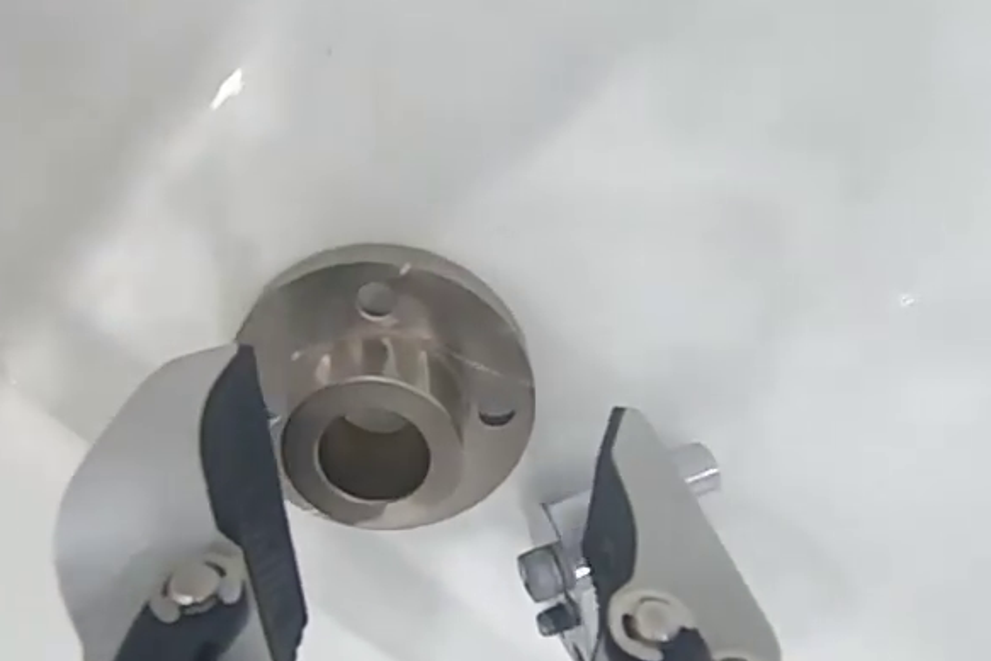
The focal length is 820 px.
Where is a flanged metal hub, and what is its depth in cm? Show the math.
Location: (388, 374)
Endpoints: (348, 247), (442, 518)
Apparent size = sqrt((442 - 348)^2 + (518 - 247)^2) = 287 px
Physical size ≈ 4.9 cm
Depth = focal length * physical size / apparent size = 820 * 4.9 / 287 = 14.0 cm
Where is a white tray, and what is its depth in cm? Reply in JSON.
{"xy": [842, 38], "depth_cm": 11.7}
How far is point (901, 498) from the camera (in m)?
0.161
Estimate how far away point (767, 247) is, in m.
0.134
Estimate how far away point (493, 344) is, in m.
0.139
